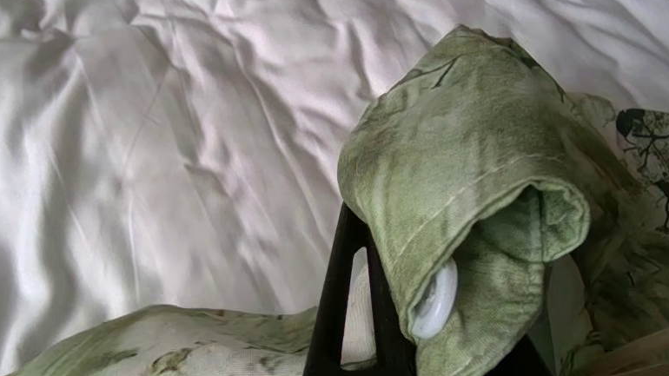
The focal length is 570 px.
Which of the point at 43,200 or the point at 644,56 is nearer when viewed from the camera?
the point at 43,200

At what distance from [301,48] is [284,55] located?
0.044ft

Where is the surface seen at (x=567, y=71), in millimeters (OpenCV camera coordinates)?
(176, -88, 430)

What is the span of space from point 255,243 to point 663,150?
293 mm

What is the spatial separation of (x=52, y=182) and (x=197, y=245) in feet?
0.302

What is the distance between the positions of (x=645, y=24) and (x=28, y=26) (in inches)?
18.51

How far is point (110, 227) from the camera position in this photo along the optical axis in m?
0.323

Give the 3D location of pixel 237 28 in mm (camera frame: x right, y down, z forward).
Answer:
(-70, -113, 411)

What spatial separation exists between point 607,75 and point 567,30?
0.048 meters

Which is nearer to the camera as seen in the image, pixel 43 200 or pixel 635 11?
pixel 43 200

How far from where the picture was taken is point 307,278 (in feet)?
1.071

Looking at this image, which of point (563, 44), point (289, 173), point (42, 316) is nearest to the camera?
point (42, 316)

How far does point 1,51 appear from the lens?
1.194 feet

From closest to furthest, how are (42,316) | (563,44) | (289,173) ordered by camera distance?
(42,316) → (289,173) → (563,44)

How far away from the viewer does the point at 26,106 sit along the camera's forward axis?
34.8 centimetres

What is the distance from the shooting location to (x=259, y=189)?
34.9cm

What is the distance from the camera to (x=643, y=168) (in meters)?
0.387

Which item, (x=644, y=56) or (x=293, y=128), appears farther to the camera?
(x=644, y=56)

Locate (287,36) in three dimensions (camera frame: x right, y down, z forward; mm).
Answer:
(-35, -107, 412)

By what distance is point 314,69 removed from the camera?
1.318ft

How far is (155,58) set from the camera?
0.384 meters

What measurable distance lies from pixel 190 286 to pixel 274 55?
17.8cm

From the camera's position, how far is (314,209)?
0.348 m
